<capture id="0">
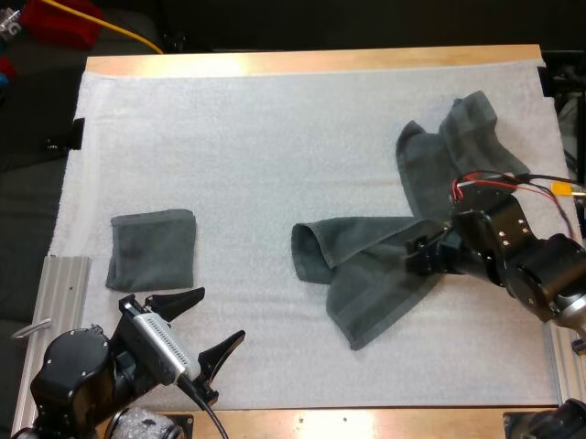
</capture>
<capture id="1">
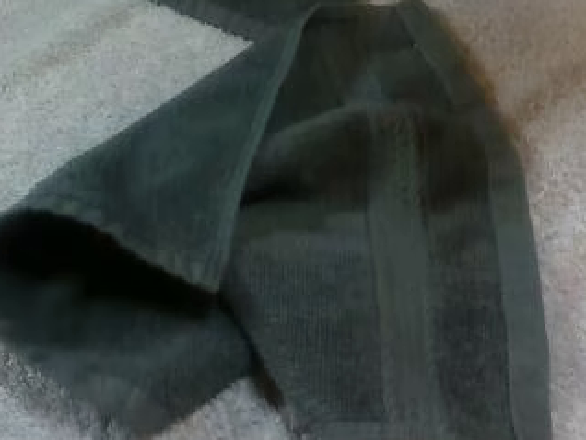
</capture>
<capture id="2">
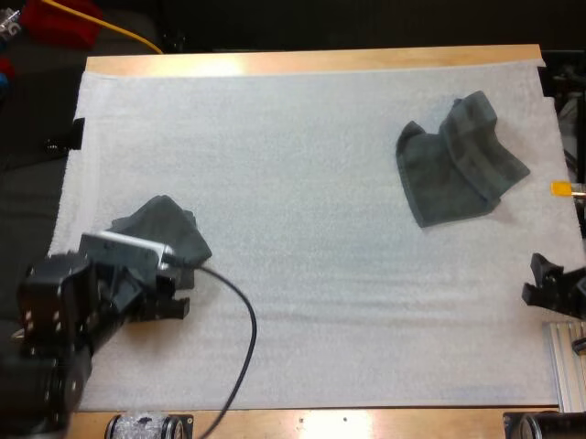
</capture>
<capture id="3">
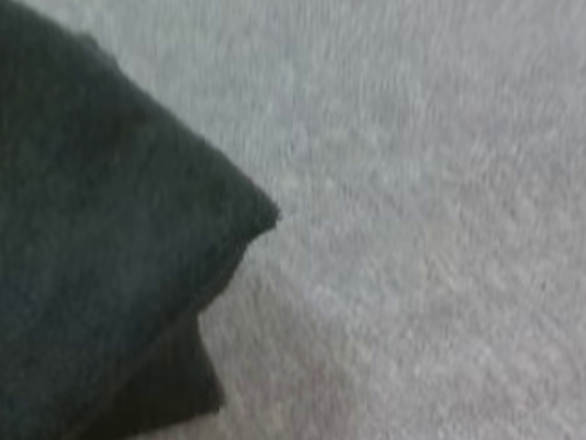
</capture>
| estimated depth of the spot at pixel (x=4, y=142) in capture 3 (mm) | 359 |
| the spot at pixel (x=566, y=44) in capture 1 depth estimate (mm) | 558 |
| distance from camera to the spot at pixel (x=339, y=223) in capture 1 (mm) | 468 |
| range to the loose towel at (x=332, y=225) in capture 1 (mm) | 467 |
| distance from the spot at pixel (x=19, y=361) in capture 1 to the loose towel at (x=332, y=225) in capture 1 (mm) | 137 |
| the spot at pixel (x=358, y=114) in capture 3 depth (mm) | 407 |
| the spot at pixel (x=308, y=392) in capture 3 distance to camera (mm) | 376 |
